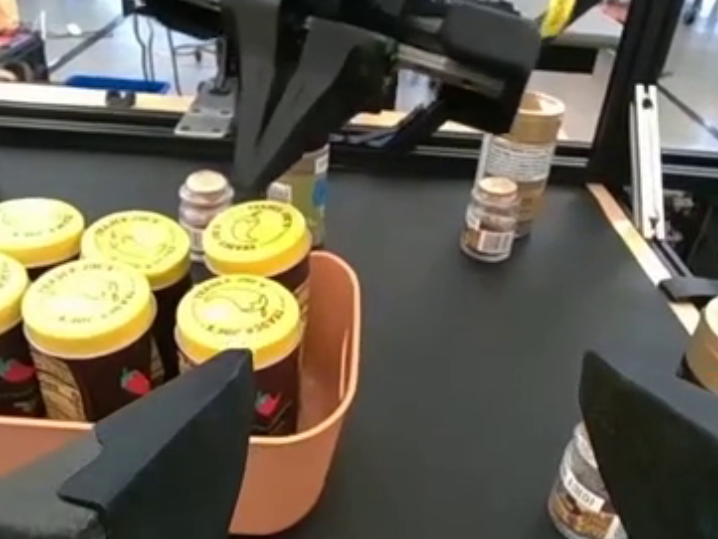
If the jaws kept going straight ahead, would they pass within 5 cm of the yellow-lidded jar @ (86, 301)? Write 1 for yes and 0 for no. 0
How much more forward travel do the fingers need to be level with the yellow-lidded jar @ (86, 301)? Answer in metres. 0.135
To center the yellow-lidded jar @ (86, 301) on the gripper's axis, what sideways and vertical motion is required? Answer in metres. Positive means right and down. -0.115, 0.040
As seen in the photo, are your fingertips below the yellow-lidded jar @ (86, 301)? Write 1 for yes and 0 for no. 1
